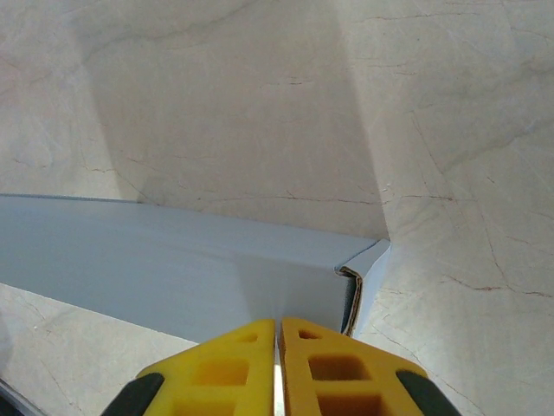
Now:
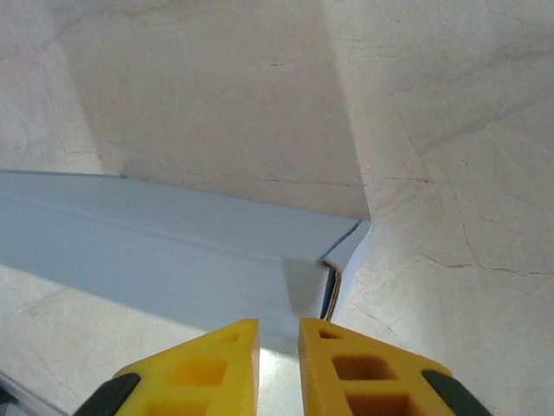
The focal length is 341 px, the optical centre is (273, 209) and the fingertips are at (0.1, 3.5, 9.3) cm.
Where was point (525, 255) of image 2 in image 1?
out of view
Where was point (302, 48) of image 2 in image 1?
[320, 67]
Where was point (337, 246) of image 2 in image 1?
[356, 256]
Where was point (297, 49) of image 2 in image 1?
[315, 68]
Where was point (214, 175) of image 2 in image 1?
[231, 192]
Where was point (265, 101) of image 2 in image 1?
[283, 119]
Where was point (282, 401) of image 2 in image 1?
out of view
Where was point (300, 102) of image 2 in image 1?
[319, 120]
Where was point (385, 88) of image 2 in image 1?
[405, 105]
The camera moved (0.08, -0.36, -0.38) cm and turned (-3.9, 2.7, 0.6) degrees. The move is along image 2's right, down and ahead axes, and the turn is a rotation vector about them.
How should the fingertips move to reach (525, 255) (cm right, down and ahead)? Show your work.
Same point in image 1: out of view, so can't triangulate
Depth ≈ 19.0 cm
Right of the camera ≈ 14.3 cm
Down from the camera ≈ 2.6 cm
From the fingertips = (right, down, depth) − fingertips = (14.3, 2.6, 19.0) − (0.1, 3.5, 9.3) = (14.2, -0.9, 9.7) cm
Is that point where the fingertips would close? no
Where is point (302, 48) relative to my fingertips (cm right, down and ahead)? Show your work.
Same point in image 1: (320, 67)
Lens distortion: small
Corrected for the turn = (320, 67) rotated by (3.9, -2.7, -0.6) degrees = (303, 39)
Shift in y = 39 − 48 = -9 px, too small to triangulate
Depth ≈ 23.0 cm
Right of the camera = (x − centre x) × depth ÷ focal length = (302 − 273) × 23.0 ÷ 341 = 2.0 cm
Down from the camera = (y − centre y) × depth ÷ focal length = (48 − 209) × 23.0 ÷ 341 = -10.9 cm
From the fingertips = (right, down, depth) − fingertips = (2.0, -10.9, 23.0) − (0.1, 3.5, 9.3) = (1.9, -14.4, 13.7) cm
Is that point where the fingertips would close? no
